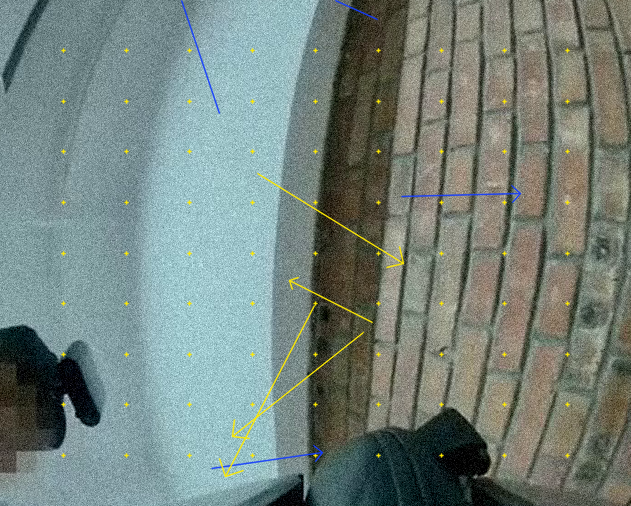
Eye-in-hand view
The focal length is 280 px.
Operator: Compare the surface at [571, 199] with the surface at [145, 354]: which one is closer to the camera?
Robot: the surface at [571, 199]
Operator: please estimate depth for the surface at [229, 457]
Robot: approx. 69.7 cm
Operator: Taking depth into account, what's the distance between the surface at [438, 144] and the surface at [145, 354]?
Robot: approx. 174.3 cm
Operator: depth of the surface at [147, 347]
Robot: approx. 143.9 cm
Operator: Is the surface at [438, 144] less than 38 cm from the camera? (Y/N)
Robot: N
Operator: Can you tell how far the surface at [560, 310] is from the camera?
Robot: approx. 28.9 cm
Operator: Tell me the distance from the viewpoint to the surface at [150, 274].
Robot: approx. 133.3 cm
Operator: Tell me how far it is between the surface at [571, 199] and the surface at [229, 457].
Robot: approx. 103.0 cm
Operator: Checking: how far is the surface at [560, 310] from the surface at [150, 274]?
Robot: approx. 154.8 cm
